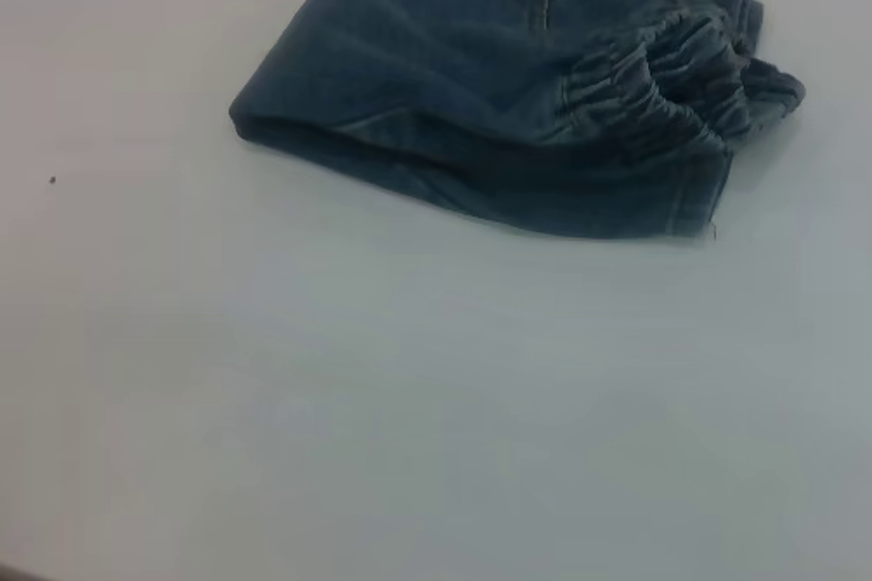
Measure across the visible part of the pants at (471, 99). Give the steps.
Real size ≈ 29.2 cm
Edge pixels: (234, 99), (801, 99)
Size in the image = 801 − 234 = 567 px
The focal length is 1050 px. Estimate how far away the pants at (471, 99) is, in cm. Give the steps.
Depth = focal length × real size ÷ size in the image = 1050 × 29.2 ÷ 567 = 54.1 cm
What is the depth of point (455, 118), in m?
0.510
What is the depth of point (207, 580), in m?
0.436
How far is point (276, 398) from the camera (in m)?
0.482
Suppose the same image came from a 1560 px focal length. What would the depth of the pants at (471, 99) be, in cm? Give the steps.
Depth = focal length × real size ÷ size in the image = 1560 × 29.2 ÷ 567 = 80.3 cm
